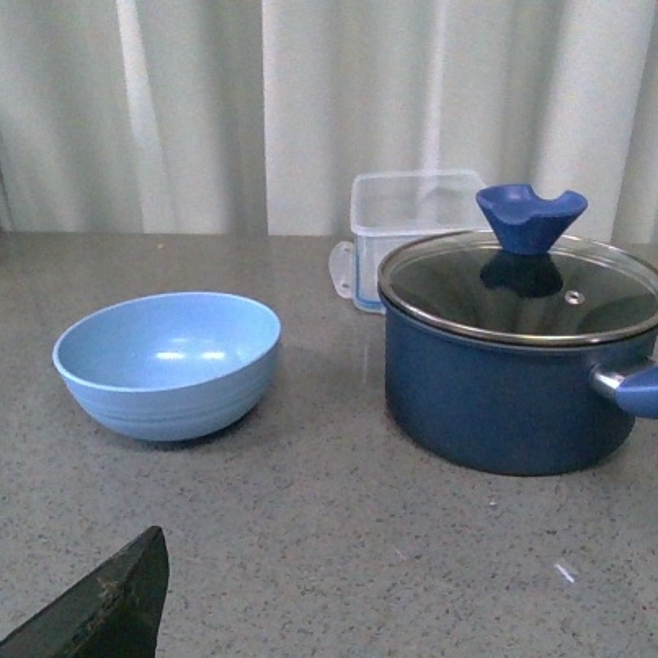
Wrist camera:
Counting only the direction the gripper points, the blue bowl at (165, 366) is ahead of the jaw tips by 32 centimetres.
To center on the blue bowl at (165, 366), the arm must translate left.
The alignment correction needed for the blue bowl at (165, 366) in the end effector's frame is 15 centimetres left and 13 centimetres down.
